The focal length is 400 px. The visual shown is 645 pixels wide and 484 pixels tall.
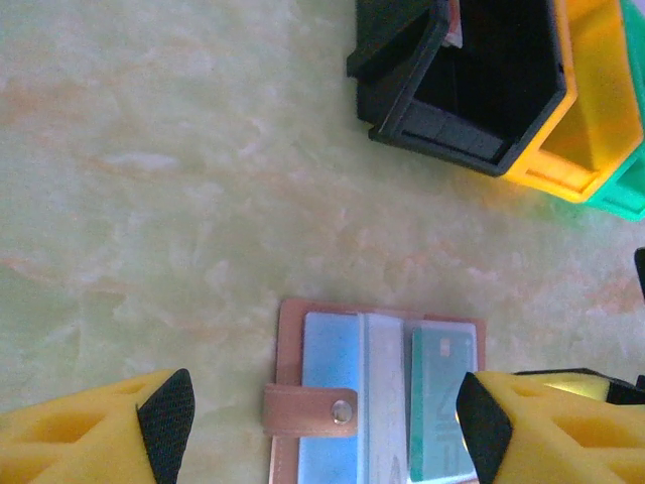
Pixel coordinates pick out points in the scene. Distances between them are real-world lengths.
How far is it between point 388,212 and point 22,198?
0.625ft

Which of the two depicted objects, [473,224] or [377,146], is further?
[473,224]

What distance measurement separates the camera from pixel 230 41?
214mm

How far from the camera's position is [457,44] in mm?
309

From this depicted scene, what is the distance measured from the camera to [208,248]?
0.19 meters

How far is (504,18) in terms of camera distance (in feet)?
0.94

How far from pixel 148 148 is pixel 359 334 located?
13.9 centimetres

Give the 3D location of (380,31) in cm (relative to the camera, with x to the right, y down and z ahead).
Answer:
(3.4, -12.3, 23.0)

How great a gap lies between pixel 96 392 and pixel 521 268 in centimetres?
33.1

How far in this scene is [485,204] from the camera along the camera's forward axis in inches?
12.49

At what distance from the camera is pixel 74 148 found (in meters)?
0.16

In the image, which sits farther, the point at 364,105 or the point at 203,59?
the point at 364,105

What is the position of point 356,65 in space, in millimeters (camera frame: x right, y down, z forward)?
(21, -110, 246)

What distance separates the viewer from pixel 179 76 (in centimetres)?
19.5

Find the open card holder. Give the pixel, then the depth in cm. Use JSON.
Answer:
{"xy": [332, 353], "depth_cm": 20.1}

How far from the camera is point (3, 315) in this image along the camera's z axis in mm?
143

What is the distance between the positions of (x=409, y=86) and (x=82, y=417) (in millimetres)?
196

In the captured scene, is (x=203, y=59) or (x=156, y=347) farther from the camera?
(x=203, y=59)
